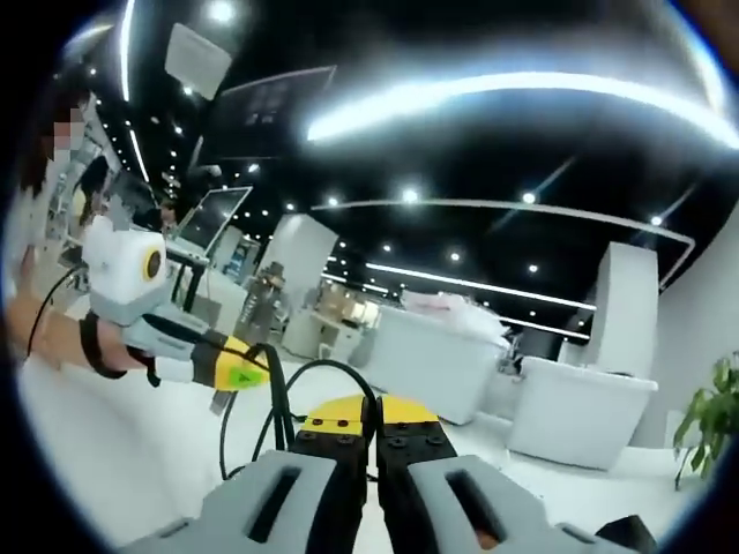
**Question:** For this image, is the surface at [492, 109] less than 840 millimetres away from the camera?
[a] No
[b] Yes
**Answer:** a

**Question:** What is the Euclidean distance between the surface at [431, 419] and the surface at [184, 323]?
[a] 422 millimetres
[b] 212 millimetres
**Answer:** b

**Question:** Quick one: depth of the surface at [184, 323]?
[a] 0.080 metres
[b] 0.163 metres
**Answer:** b

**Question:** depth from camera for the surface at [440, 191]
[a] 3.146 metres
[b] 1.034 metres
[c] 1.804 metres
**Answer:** a

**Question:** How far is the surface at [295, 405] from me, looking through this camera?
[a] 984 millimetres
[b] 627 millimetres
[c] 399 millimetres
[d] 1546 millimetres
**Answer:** c

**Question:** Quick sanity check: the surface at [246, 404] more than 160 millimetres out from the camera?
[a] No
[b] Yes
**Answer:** b

